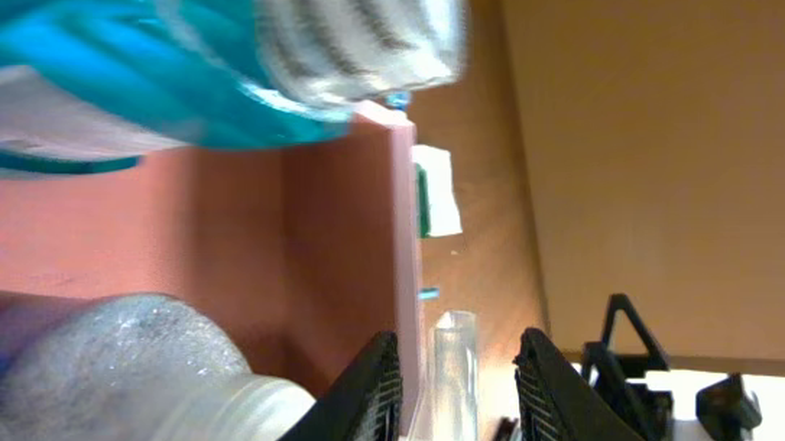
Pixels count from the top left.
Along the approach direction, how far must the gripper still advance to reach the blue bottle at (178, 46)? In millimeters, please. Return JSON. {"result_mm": 19}
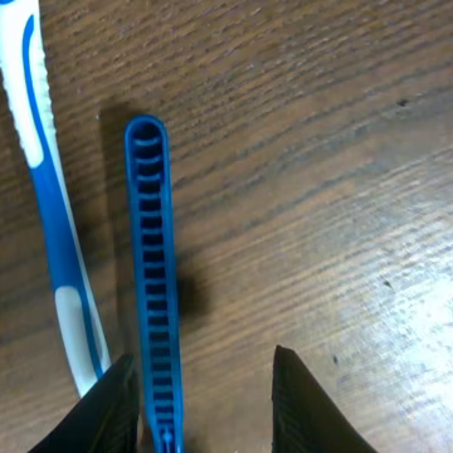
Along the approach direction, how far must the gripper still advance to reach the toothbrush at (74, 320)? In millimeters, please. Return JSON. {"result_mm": 17}
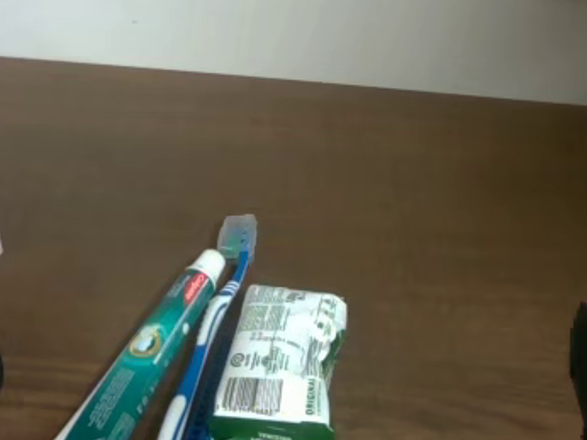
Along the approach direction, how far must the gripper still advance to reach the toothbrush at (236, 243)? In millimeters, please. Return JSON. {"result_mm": 224}
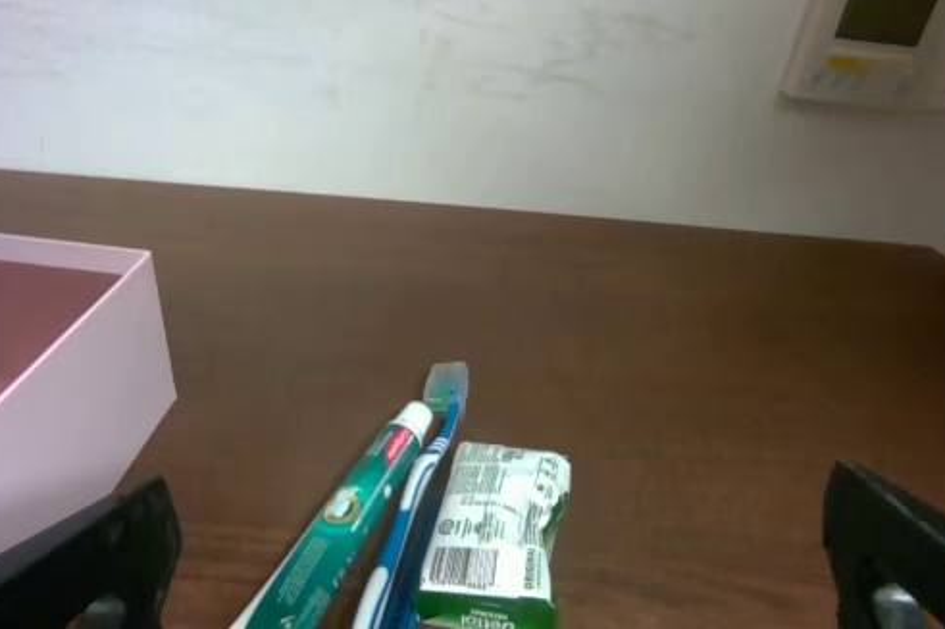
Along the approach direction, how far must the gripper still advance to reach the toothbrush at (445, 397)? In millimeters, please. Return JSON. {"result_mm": 222}
